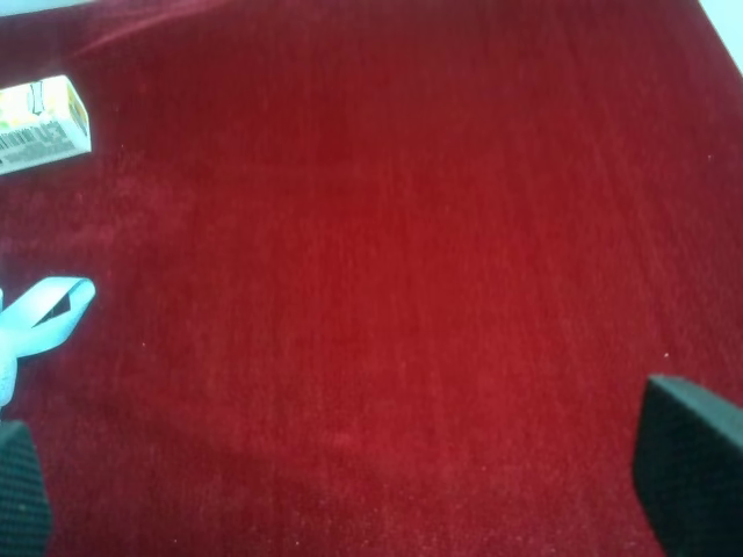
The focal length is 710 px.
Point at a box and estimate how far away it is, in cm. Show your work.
Location: (44, 124)
Opposite edges: (29, 84), (48, 161)
Size in pixels = √((48 − 29)² + (161 − 84)²) = 79 px
Physical size ≈ 5.1 cm
Depth = focal length × physical size ÷ size in pixels = 710 × 5.1 ÷ 79 = 45.8 cm
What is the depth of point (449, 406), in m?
0.378
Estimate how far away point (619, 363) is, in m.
0.384
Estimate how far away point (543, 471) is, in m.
0.357
